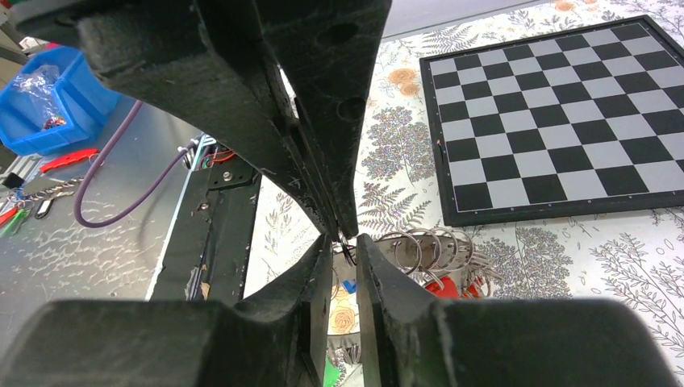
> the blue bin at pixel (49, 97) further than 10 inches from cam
yes
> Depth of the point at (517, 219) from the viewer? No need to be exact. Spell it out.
fourteen inches
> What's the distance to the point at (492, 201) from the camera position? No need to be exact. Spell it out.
fourteen inches
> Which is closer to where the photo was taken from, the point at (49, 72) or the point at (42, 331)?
the point at (42, 331)
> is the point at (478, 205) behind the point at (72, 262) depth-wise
no
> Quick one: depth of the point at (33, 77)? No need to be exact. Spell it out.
twenty-six inches
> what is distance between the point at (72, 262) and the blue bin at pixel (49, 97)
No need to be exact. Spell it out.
fifteen inches
